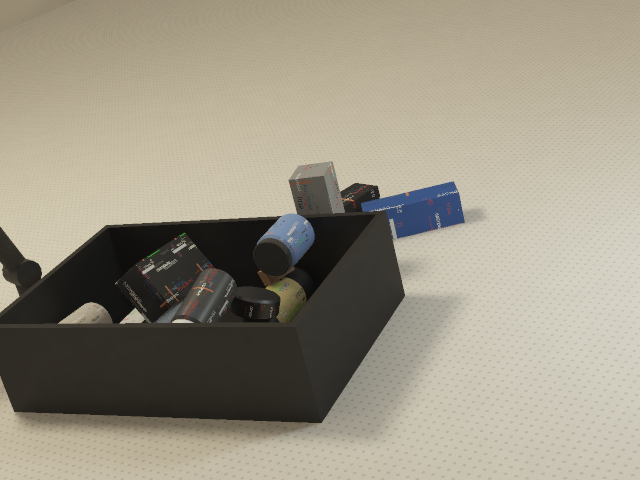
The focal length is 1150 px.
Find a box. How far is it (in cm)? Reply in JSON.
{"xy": [163, 277], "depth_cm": 194.5}
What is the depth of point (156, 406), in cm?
188.1
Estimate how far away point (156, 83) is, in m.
3.981
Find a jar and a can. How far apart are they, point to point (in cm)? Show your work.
Jar: at (207, 298), depth ≈ 184.9 cm
Can: at (255, 303), depth ≈ 191.0 cm
Difference across the image ≈ 7.4 cm
Depth difference = 191.0 − 184.9 = 6.1 cm
Total distance = √(difference across the image² + depth difference²) = √(7.4² + 6.1²) = 9.6 cm
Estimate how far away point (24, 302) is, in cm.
203.8
